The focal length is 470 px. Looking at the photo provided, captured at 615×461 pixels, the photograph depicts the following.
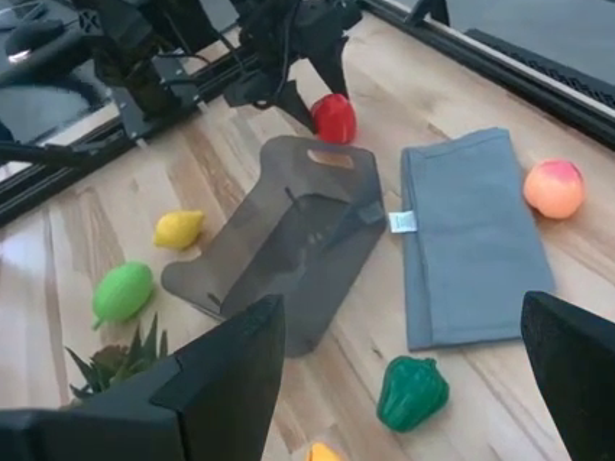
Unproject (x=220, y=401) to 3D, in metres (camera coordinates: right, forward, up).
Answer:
(-0.013, 0.071, -0.025)

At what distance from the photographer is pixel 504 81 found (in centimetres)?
52.9

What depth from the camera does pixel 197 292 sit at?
0.46 meters

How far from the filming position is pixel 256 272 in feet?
1.65

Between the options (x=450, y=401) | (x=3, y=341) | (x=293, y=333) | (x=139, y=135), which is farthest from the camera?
(x=139, y=135)

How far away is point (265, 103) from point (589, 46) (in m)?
1.80

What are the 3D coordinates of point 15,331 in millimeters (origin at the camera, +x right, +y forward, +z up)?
(-339, 589, -119)

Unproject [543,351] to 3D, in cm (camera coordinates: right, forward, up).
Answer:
(4.8, 9.1, -2.5)

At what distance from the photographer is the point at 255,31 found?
0.49 metres

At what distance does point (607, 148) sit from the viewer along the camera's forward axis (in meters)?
0.43

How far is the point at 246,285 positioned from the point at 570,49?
6.223ft

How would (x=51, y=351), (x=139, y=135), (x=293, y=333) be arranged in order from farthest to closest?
(x=139, y=135)
(x=51, y=351)
(x=293, y=333)

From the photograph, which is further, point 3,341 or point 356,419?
point 3,341

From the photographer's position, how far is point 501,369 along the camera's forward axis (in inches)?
13.70

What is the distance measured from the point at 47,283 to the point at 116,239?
0.10 meters

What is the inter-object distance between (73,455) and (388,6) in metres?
0.78

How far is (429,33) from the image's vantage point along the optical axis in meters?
0.63

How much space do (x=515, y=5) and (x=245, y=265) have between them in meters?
2.21

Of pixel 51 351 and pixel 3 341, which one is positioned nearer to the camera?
pixel 51 351

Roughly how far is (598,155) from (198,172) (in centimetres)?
48.2

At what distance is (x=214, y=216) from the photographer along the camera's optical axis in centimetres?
58.5

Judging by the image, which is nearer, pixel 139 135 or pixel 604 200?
pixel 604 200

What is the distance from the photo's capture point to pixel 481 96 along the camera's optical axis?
0.54 meters
